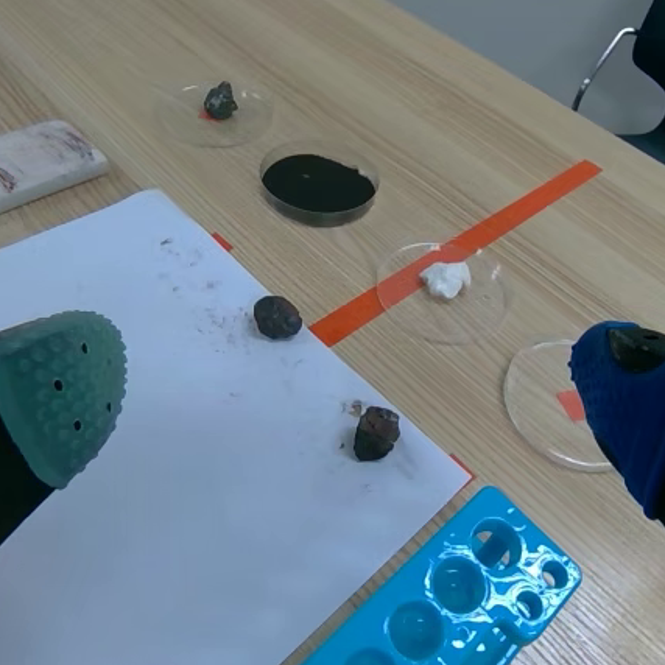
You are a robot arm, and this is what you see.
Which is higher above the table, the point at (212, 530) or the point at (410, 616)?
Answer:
point at (410, 616)
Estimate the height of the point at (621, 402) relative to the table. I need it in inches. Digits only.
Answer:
8.4
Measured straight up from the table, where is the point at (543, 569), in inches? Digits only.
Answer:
2.9
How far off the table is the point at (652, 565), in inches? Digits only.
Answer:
0.0
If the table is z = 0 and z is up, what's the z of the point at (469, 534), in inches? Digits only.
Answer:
3.0
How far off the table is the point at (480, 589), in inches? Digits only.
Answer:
2.9
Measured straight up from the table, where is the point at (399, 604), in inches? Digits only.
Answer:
2.9
